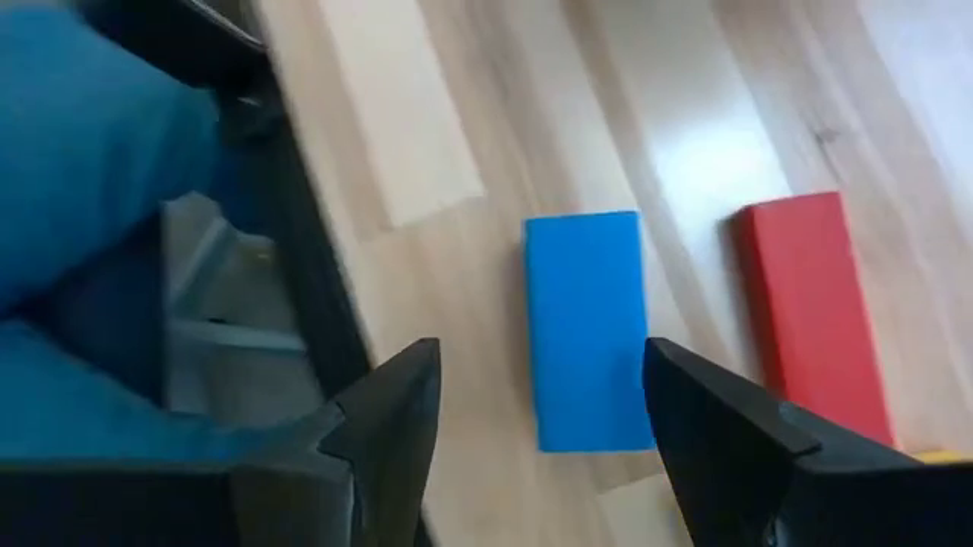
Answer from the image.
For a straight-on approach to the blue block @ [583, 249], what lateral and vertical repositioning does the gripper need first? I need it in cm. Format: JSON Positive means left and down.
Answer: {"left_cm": -1.3, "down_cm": -1.6}
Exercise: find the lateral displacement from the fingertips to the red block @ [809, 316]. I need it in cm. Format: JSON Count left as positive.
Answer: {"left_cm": -7.5}
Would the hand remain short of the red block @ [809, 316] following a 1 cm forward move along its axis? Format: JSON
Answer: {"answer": true}
